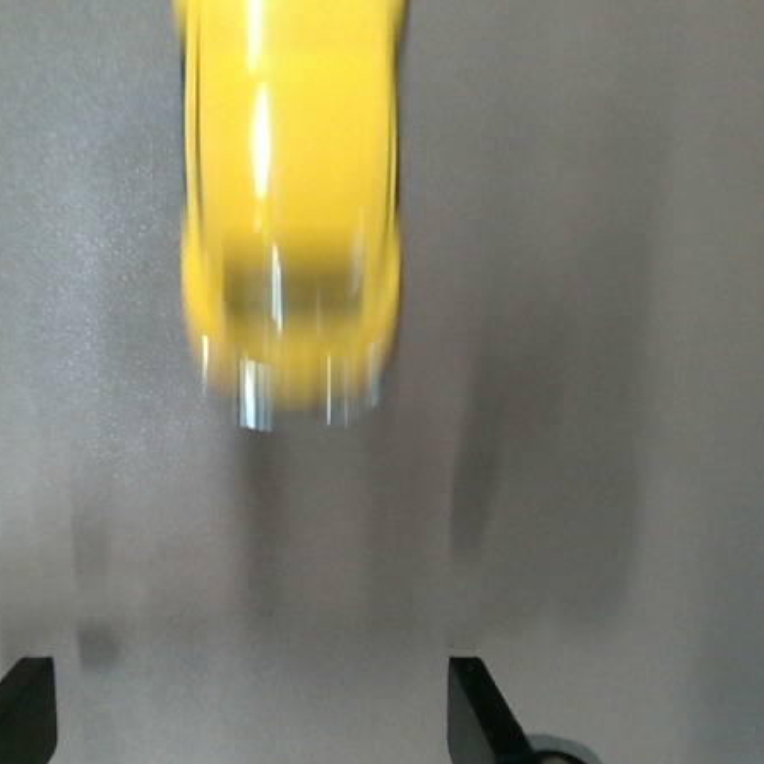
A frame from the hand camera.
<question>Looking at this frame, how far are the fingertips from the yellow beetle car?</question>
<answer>Close to 10.6 centimetres.</answer>
